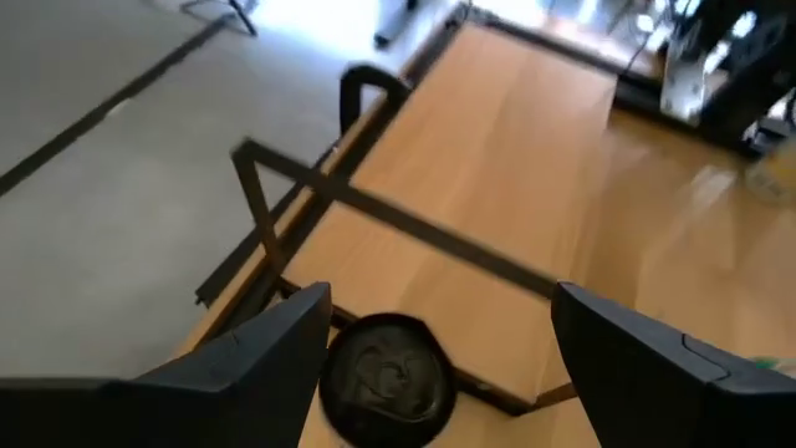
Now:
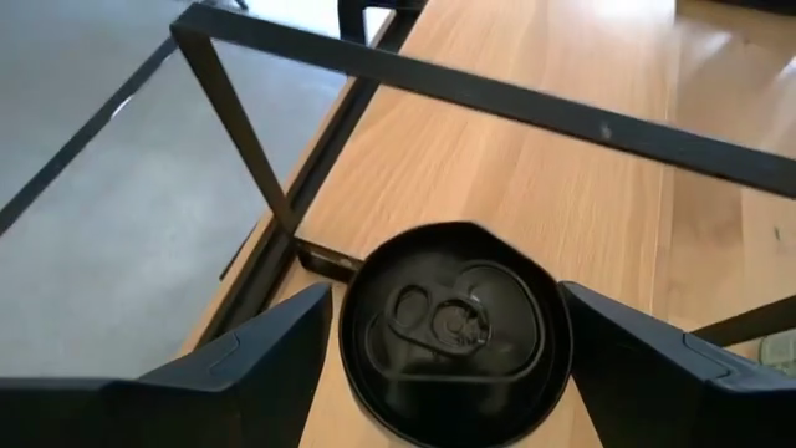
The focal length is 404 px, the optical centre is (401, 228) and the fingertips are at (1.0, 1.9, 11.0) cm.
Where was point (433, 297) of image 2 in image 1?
[383, 358]
